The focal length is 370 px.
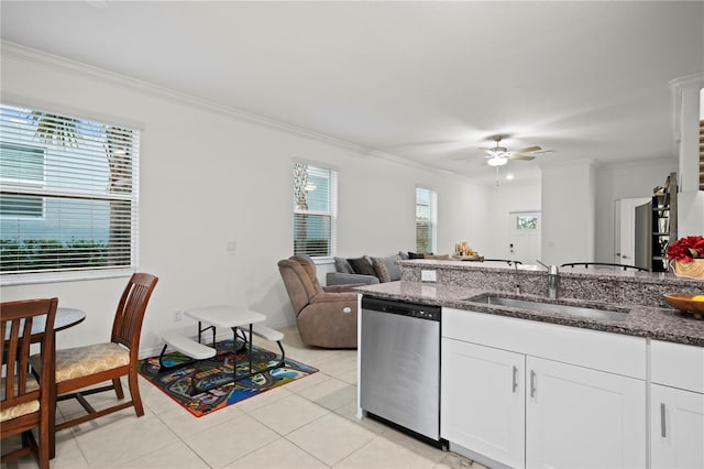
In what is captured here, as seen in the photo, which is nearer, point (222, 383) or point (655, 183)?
point (222, 383)

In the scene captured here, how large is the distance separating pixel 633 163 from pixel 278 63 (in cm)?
736

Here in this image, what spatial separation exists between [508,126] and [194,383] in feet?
15.5

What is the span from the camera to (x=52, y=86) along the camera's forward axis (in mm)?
3133

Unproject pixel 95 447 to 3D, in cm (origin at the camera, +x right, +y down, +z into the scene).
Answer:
(-152, 126, 216)

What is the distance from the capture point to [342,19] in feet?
8.21

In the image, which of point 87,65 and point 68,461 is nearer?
point 68,461

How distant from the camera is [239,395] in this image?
285cm

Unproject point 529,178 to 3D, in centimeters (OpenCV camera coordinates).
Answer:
(435, -136, 895)

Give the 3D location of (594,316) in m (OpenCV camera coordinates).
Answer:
(1.37, 0.46, 2.06)

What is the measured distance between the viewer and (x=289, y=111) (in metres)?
4.41

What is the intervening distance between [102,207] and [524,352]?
372cm

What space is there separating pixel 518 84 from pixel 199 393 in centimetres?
398

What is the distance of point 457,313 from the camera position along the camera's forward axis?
2.05 m

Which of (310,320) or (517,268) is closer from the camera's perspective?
(517,268)

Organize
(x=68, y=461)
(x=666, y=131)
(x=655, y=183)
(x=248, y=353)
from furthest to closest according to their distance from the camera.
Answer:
(x=655, y=183), (x=666, y=131), (x=248, y=353), (x=68, y=461)

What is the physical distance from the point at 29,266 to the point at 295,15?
297 cm

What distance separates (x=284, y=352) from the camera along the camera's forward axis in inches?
151

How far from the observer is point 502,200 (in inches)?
391

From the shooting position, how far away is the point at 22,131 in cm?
303

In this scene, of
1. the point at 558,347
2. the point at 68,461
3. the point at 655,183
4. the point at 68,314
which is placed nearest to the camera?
the point at 558,347

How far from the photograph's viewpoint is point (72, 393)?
2771 mm

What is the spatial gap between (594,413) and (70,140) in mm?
4260
